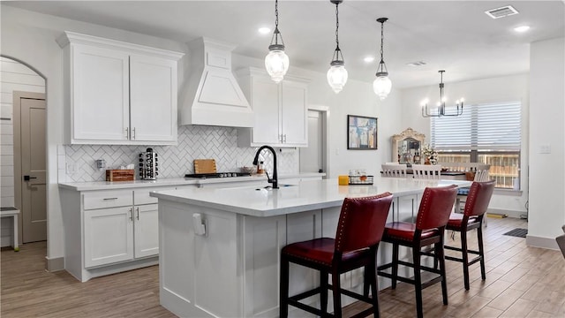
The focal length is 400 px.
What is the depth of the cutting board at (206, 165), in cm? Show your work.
Edge pixels: (192, 166), (216, 165)
Actual span ≈ 31.4 cm
Apparent span = √((216 - 192)² + (166 - 165)²) = 24 px
Distance from the camera = focal length · actual span / apparent span = 400 · 31.4 / 24 = 523.3 cm
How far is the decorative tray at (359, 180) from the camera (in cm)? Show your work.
Edge pixels: (348, 180), (373, 180)
Actual span ≈ 23.4 cm
Apparent span = 373 - 348 = 25 px
Distance from the camera = focal length · actual span / apparent span = 400 · 23.4 / 25 = 374.4 cm
